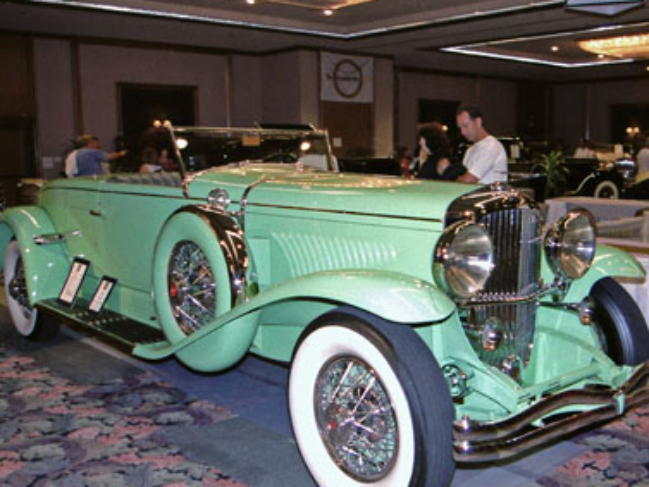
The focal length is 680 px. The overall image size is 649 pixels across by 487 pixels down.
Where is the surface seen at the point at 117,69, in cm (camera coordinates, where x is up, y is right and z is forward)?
(336, -397, 1375)

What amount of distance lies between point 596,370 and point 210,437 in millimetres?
1826

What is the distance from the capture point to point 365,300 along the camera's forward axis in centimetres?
232

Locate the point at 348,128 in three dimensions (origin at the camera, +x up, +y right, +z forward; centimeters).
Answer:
(261, 56, 1561)

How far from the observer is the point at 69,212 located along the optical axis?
4.96 meters

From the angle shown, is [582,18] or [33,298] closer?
[33,298]

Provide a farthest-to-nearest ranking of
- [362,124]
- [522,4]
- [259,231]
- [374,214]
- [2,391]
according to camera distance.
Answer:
1. [362,124]
2. [522,4]
3. [2,391]
4. [259,231]
5. [374,214]

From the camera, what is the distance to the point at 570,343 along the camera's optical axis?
2.90 meters

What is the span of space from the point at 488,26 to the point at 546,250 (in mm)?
10192

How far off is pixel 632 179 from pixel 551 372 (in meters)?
8.08

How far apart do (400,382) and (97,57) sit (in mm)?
12800

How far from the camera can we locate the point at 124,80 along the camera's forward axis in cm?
1384

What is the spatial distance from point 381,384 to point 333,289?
0.38 meters

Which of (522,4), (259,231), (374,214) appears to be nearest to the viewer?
(374,214)

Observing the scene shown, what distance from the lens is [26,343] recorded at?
5184 millimetres

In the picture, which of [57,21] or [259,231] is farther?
[57,21]

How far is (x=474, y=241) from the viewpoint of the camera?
243 centimetres

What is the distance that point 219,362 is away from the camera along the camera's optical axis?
3.21m

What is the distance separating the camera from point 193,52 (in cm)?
1463

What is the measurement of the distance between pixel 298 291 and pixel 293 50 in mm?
12822

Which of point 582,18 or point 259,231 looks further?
point 582,18

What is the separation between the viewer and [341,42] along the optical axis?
14.1 metres

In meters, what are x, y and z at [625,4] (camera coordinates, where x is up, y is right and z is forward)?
(2.09, 2.63, 5.84)
